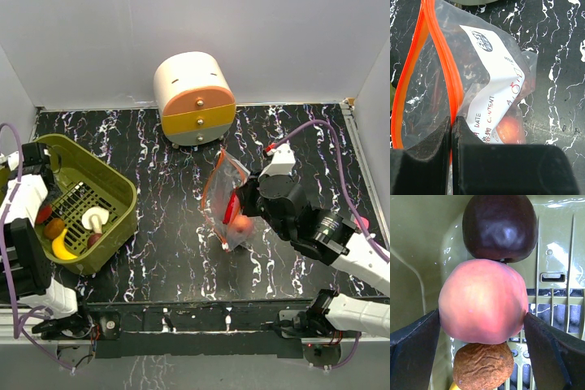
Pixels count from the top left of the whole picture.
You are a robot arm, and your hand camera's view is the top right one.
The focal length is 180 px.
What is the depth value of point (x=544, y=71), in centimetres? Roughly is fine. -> 40 centimetres
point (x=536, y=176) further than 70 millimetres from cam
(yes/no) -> no
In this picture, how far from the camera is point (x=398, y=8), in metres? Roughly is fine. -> 0.53 metres
